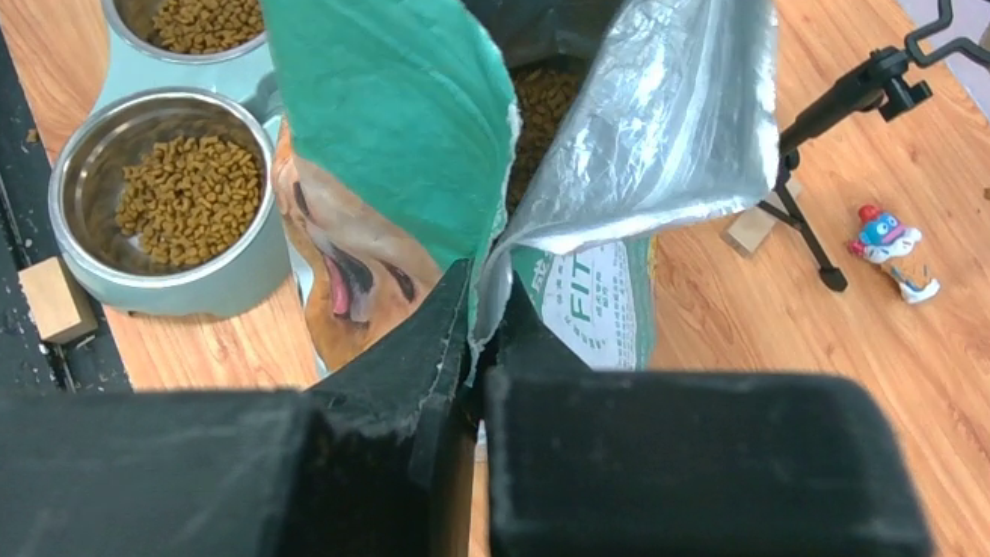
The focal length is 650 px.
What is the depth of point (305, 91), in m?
0.14
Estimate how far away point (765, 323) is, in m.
0.48
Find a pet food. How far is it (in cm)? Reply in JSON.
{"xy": [190, 198], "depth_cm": 43.0}
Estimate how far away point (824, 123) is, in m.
0.38
